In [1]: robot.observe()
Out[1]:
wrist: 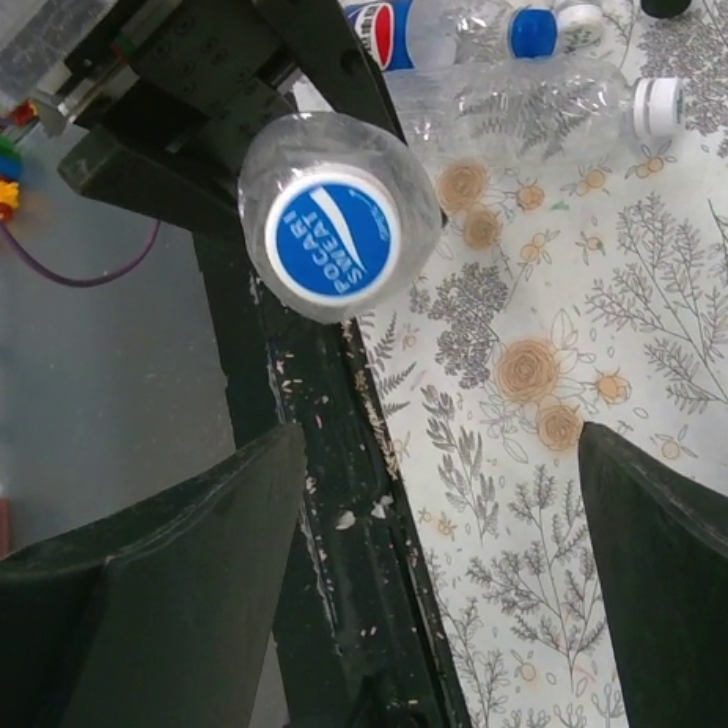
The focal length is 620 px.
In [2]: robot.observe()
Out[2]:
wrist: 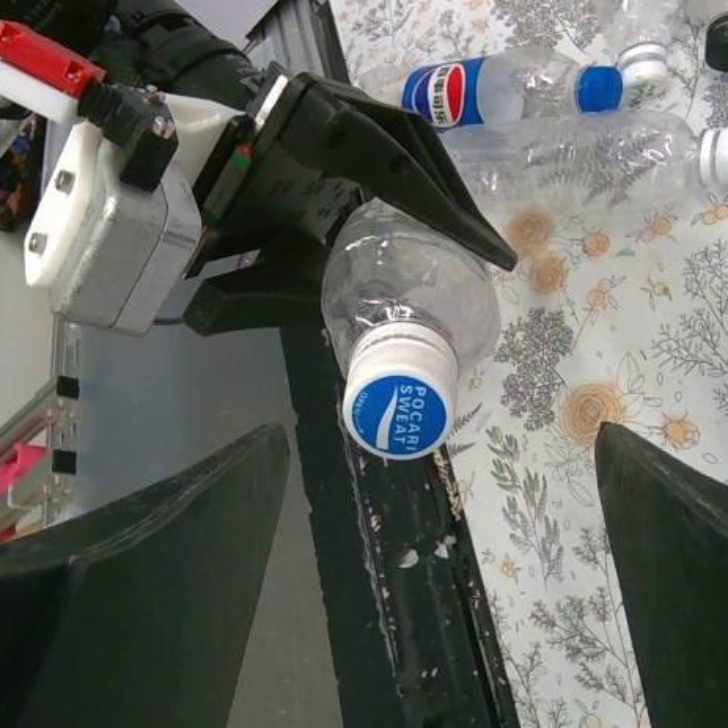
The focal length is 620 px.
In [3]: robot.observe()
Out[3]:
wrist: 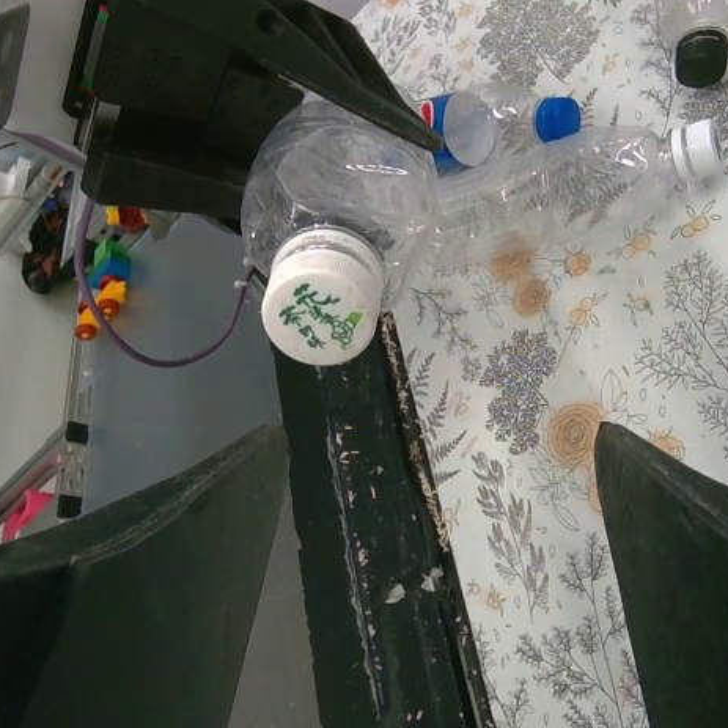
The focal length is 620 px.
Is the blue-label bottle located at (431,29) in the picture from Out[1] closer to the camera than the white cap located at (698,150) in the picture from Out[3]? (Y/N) N
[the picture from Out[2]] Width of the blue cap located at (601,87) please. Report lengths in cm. 3.1 centimeters
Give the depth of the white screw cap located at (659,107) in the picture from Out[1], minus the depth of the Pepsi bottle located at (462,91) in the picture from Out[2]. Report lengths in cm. -12.2 centimeters
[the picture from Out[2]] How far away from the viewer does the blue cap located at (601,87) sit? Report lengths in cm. 39.9 centimeters
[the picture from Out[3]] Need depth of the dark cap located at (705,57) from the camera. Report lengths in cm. 36.2 centimeters
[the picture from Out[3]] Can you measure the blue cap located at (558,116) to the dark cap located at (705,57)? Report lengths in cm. 9.3 centimeters
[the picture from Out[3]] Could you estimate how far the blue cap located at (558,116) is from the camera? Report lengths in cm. 41.0 centimeters
